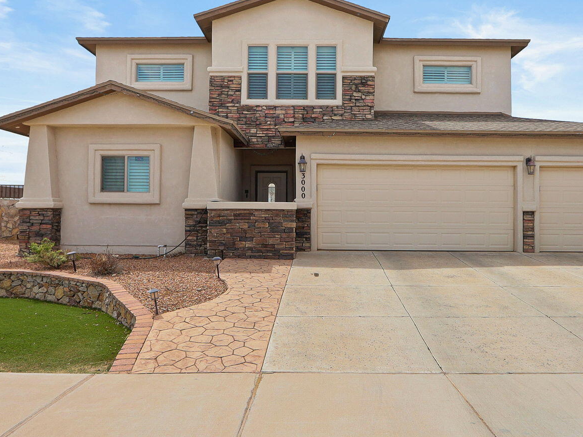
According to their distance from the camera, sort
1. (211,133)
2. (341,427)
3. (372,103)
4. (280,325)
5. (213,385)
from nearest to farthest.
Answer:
(341,427) → (213,385) → (280,325) → (211,133) → (372,103)

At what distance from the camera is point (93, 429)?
391 centimetres

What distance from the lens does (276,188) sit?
57.3 ft

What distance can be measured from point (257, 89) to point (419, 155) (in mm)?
5657

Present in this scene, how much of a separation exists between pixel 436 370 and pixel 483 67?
44.9 ft

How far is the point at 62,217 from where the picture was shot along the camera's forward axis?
41.6 feet

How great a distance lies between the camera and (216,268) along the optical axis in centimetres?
957

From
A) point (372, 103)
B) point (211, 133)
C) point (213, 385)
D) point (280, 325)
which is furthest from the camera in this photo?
point (372, 103)

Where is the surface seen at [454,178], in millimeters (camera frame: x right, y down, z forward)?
(4508, -1133, 12685)

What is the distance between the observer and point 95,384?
4862 millimetres

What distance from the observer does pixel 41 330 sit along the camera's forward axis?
7384mm

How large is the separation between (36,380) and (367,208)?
9223 millimetres

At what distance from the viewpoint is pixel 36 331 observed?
731cm

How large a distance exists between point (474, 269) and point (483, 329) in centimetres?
406

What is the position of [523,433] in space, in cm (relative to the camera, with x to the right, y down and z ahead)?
(184, 169, 375)

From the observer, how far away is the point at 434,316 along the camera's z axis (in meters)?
6.87

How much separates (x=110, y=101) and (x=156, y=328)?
7.83 m

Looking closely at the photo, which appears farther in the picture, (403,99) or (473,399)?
(403,99)

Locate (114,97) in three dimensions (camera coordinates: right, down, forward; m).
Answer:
(-4.52, -3.13, 12.05)

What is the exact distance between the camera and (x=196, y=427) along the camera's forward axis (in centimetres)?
390

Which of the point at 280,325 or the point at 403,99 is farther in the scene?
the point at 403,99

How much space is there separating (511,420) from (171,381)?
3174 millimetres

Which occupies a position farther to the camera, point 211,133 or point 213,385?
point 211,133
